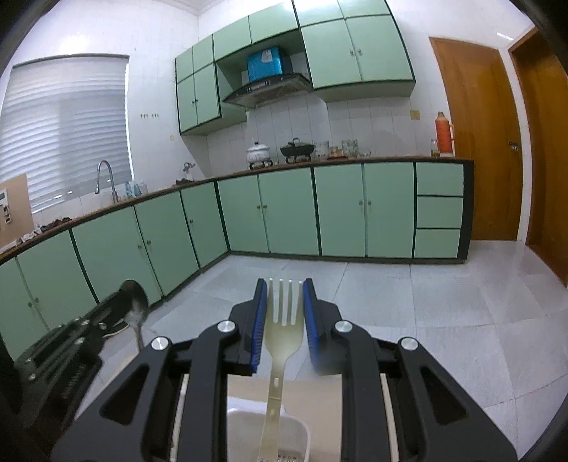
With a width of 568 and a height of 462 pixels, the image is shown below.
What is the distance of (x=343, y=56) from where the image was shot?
1179mm

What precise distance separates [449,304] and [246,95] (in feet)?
7.144

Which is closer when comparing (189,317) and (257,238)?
(189,317)

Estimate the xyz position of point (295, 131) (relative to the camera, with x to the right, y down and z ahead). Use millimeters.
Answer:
(103, -993, 1989)

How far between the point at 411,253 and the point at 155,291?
73.85 inches

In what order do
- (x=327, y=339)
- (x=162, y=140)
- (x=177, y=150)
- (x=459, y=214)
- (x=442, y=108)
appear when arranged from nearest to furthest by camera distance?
(x=327, y=339) < (x=459, y=214) < (x=442, y=108) < (x=162, y=140) < (x=177, y=150)

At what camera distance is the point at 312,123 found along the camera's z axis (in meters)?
1.897

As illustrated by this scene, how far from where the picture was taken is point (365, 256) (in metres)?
1.577

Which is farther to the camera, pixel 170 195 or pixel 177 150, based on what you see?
pixel 177 150

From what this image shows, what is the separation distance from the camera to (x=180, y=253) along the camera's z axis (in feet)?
5.138

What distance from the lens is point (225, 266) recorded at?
1.913 m

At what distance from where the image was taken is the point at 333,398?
226 millimetres

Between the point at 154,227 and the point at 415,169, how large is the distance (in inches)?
71.53

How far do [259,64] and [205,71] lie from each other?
58.9cm

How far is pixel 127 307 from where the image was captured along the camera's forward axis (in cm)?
13.3

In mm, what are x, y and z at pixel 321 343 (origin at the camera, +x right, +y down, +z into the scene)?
(14, 42, 75)

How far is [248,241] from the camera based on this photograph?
6.585 ft

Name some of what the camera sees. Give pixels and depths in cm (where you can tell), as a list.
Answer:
- white tray (248, 423)
- open tiled floor (443, 320): 84.3 cm
- wooden door (475, 142)
